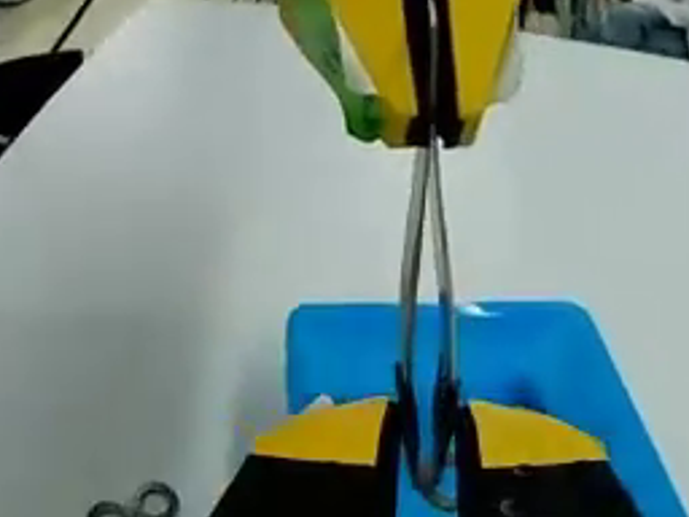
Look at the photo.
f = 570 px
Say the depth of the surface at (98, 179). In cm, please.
Close to 34.7 cm.
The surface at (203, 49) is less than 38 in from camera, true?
Yes.
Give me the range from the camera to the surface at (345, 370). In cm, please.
About 22.8 cm.
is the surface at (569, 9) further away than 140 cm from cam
Yes.
